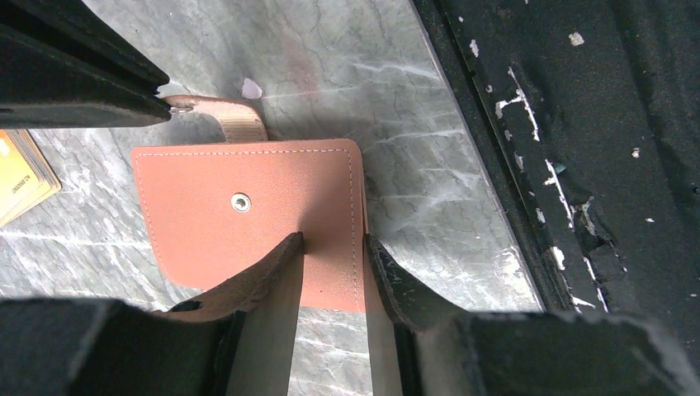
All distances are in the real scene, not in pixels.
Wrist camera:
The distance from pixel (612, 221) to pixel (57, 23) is 171 mm.
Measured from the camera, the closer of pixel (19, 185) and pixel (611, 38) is pixel (611, 38).
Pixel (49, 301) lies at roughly 34 mm from the camera.
